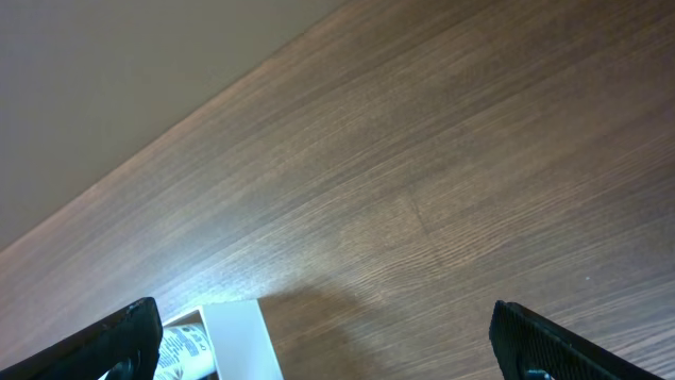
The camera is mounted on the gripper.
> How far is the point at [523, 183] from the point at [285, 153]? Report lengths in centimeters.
29.0 cm.
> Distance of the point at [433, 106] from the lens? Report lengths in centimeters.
41.4 cm.
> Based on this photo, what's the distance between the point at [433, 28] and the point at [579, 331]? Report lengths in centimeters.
37.2 cm.
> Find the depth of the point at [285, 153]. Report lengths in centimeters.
47.0 cm.
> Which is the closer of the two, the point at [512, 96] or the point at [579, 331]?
The point at [579, 331].
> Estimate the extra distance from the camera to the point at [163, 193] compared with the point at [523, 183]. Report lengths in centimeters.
16.9 cm.
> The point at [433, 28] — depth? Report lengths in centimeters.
43.8 cm.
